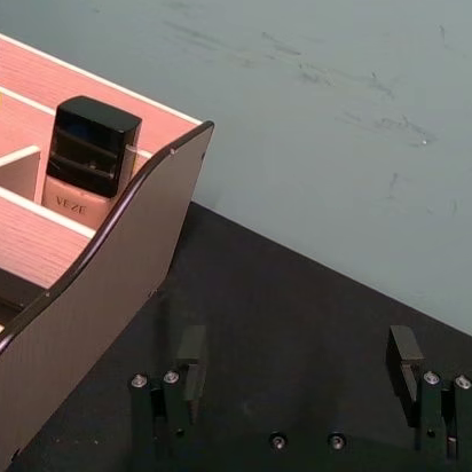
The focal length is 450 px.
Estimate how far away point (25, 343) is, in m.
0.171
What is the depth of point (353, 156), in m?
0.434
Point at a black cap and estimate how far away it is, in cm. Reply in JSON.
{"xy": [89, 157], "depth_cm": 22.9}
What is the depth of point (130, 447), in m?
0.238
